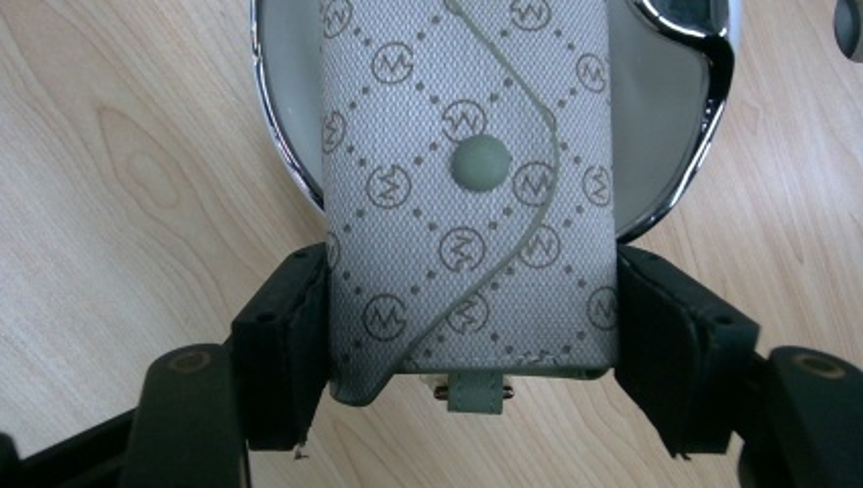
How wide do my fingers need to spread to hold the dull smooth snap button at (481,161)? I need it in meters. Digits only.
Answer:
0.011
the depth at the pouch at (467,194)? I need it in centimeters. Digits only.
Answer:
8.1
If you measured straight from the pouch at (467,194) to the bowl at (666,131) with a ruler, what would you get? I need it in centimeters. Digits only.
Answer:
7.7
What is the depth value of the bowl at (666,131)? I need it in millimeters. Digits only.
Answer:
124
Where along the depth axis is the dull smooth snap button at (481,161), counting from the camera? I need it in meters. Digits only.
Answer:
0.080
